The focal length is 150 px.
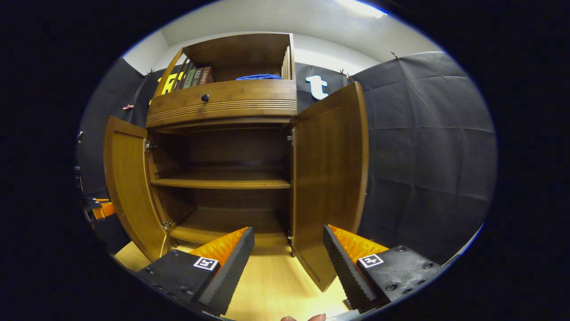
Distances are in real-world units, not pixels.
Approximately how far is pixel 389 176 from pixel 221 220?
1.098 metres

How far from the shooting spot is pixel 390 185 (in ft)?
2.563

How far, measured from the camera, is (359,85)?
147 millimetres

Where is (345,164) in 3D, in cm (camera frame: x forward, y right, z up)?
(19.3, 8.5, -0.1)

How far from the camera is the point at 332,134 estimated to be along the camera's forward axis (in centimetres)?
22.1

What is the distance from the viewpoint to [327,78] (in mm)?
1126

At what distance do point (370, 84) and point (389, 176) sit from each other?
34.52 inches

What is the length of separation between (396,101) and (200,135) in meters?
1.281

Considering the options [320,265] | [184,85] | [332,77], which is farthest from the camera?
[332,77]

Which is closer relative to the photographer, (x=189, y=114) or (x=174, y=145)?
(x=189, y=114)

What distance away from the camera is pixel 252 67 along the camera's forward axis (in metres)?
0.747

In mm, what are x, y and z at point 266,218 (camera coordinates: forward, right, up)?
(727, -105, -340)

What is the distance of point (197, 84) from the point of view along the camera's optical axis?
0.549 meters

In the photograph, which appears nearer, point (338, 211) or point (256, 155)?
point (338, 211)

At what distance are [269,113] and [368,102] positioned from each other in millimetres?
1026

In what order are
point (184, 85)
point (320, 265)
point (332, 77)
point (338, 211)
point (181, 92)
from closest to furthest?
point (338, 211) → point (320, 265) → point (181, 92) → point (184, 85) → point (332, 77)

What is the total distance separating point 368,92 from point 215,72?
121.8 cm

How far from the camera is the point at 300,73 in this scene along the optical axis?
3.405 feet

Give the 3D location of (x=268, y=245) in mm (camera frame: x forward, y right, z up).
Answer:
(503, -73, -384)

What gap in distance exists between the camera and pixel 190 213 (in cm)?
64.7

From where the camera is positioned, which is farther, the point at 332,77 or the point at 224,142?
the point at 332,77

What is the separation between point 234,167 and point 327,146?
600 millimetres

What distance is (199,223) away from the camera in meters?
0.576
